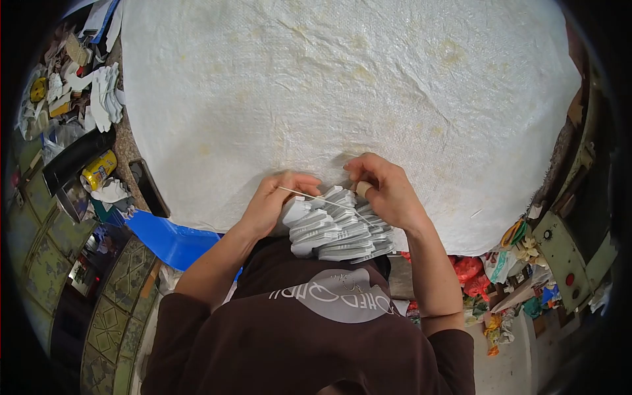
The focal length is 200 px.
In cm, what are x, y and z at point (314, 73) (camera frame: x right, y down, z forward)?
(-0.1, -15.9, 21.9)

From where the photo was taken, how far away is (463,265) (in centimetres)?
93.5

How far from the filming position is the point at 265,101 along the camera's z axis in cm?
24.5

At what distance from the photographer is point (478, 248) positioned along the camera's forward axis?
0.401 meters

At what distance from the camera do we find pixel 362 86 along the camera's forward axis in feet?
0.735

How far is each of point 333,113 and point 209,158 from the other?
218 millimetres

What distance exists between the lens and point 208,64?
0.207m

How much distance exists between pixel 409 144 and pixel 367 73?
0.119m

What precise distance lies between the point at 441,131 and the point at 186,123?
40.0cm

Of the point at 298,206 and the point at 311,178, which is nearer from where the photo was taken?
the point at 298,206

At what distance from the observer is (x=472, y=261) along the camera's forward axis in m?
0.912

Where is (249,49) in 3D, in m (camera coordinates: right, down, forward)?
(-0.085, -0.192, 0.197)

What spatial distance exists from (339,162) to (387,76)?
14.4 cm

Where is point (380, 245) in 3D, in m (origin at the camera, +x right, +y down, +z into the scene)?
(0.089, 0.064, 0.265)

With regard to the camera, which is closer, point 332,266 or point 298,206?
point 298,206

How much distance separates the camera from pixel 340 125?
26.1 cm

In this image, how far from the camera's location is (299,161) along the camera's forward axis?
30.3 centimetres

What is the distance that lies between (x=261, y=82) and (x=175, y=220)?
399 millimetres

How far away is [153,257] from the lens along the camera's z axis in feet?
6.217

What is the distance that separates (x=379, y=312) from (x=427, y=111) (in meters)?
0.260
